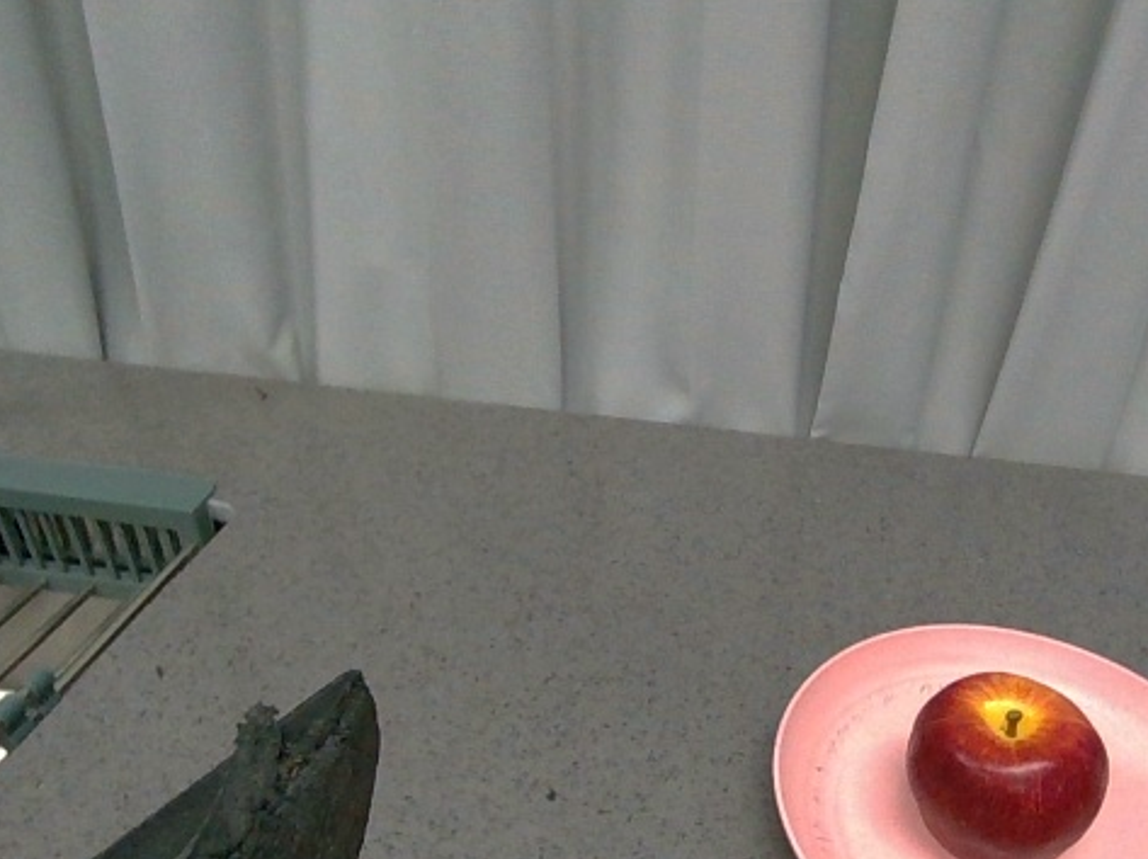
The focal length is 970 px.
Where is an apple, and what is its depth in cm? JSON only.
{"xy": [1006, 758], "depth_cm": 38.9}
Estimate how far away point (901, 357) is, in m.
0.717
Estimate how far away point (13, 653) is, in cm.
59.4
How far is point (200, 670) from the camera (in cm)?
51.9
